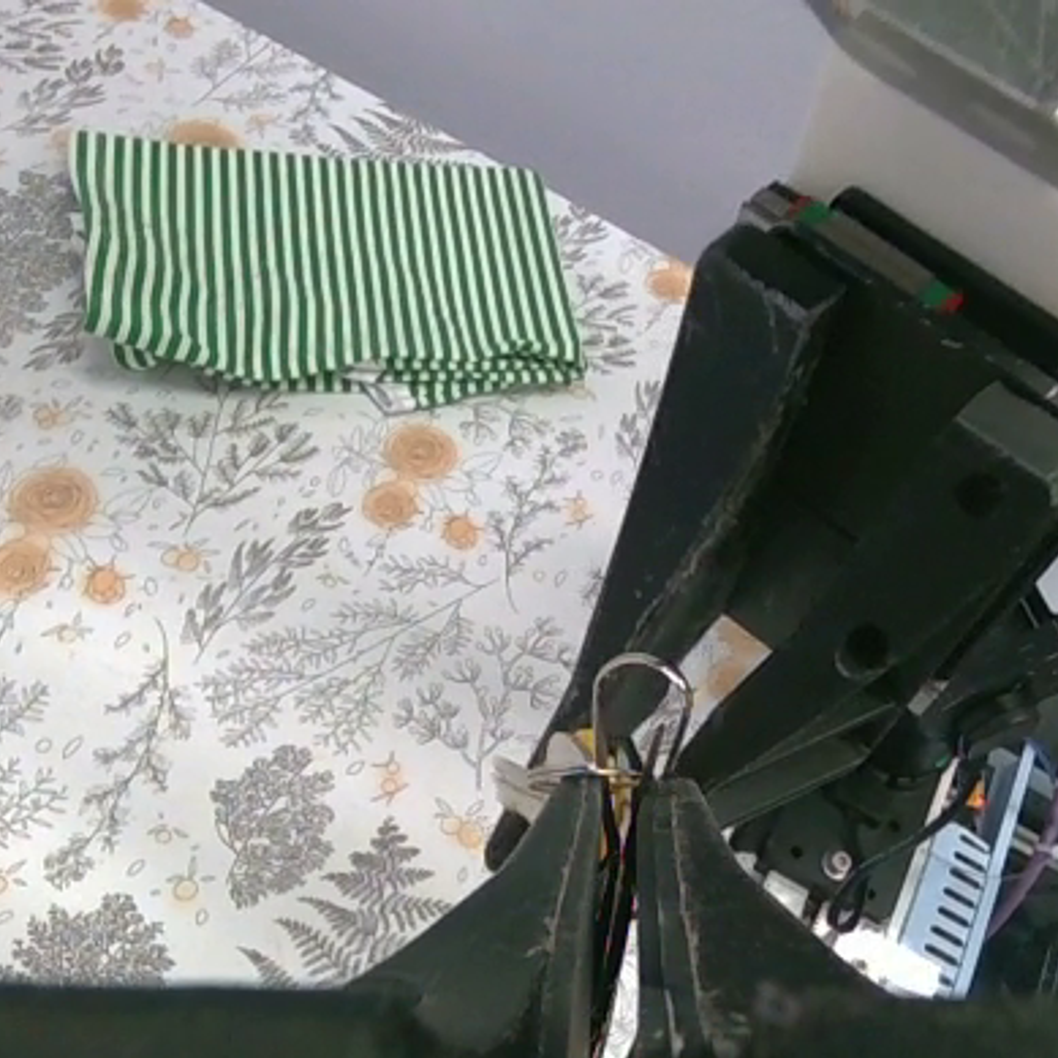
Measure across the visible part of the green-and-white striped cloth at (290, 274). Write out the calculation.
Actual span ≈ 25.9 cm
Opposite edges: (86, 256), (566, 299)
Apparent span = √((566 − 86)² + (299 − 256)²) = 482 px
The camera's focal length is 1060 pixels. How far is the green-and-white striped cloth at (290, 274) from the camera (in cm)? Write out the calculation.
Depth = focal length × actual span / apparent span = 1060 × 25.9 / 482 = 57.0 cm
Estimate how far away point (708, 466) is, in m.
0.173
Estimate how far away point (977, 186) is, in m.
0.147
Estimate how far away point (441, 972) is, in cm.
7.9
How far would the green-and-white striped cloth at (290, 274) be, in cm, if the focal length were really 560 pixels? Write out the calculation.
Depth = focal length × actual span / apparent span = 560 × 25.9 / 482 = 30.1 cm
